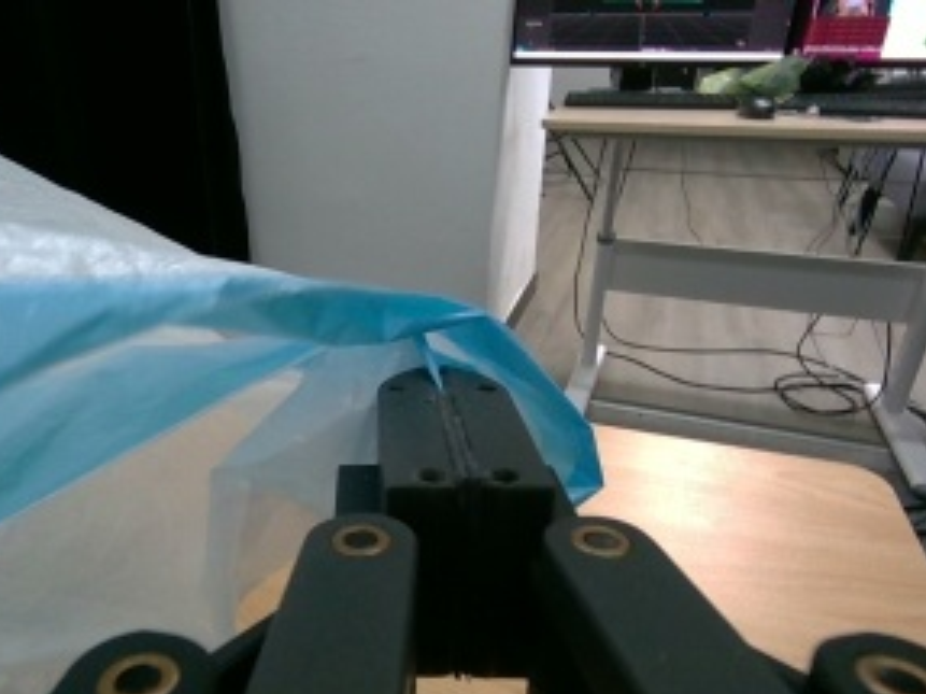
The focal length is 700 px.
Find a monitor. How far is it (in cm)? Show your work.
Position in the image: (579, 40)
Edges: (514, 32), (788, 32)
Span in pixels = 788 − 514 = 274 px
True span ≈ 58.7 cm
Depth = focal length × true span / span in pixels = 700 × 58.7 / 274 = 150.0 cm
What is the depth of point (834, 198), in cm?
368.1
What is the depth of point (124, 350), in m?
0.134
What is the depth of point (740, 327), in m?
2.236
